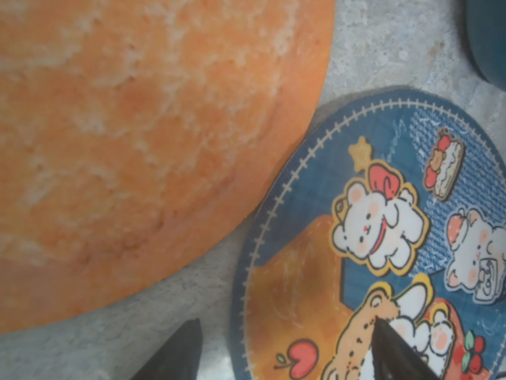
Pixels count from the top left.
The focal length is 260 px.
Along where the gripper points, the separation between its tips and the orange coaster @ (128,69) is 0.8 in.
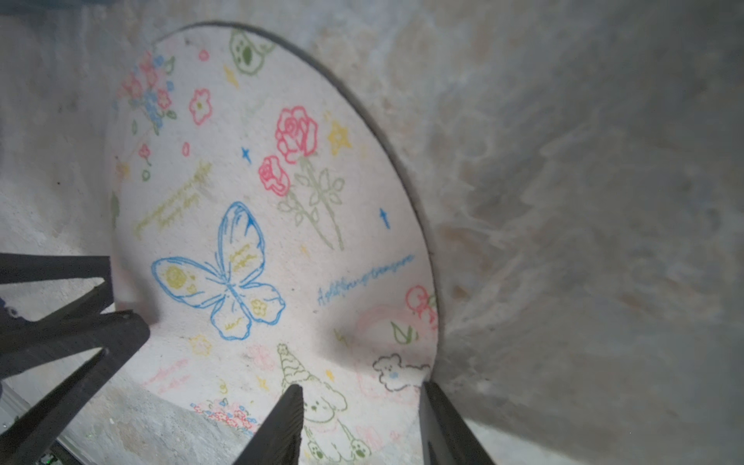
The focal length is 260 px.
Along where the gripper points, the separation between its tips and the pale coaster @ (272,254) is 1.1 in.
